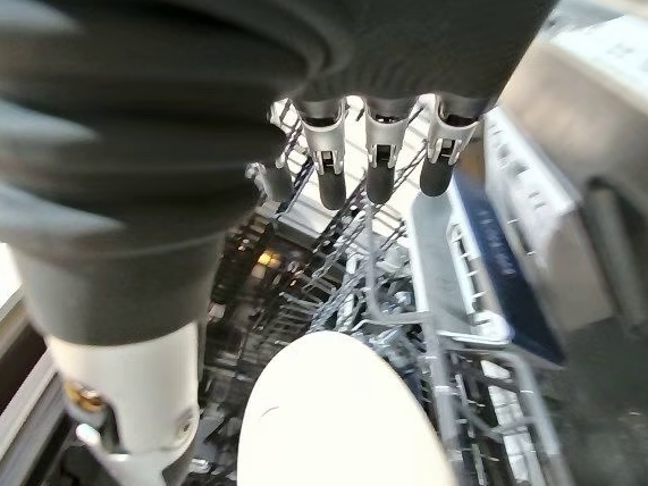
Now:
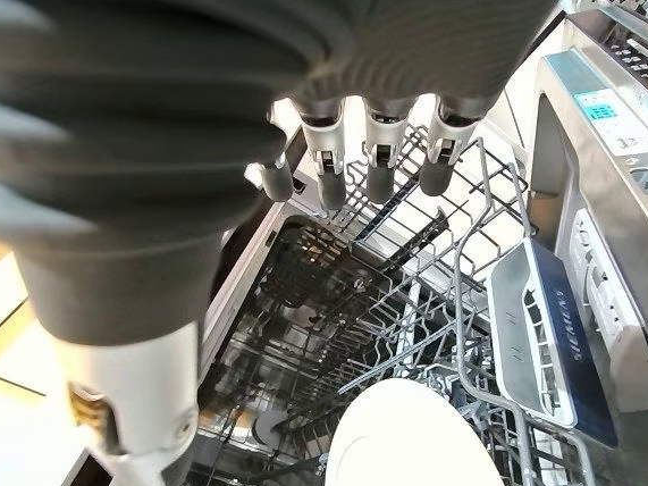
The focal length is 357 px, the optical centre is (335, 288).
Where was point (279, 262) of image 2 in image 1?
hidden
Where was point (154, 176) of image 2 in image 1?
on the gripper
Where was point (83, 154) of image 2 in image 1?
on the gripper
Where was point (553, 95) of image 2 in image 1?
hidden
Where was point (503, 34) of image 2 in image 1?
on the gripper
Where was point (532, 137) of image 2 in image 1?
hidden
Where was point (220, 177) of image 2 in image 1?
on the gripper
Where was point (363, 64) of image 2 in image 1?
on the gripper
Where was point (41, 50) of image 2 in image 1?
on the gripper
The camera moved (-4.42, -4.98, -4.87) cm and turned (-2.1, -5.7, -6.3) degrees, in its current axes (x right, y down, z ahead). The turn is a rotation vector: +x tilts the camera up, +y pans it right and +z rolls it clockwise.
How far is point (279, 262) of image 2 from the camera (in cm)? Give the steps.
Same point in image 1: hidden, so can't triangulate
Depth by eye ≈ 57.0 cm
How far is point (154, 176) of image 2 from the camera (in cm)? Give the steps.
Same point in image 1: it moves with the camera, so can't triangulate
Depth by eye ≈ 5.1 cm
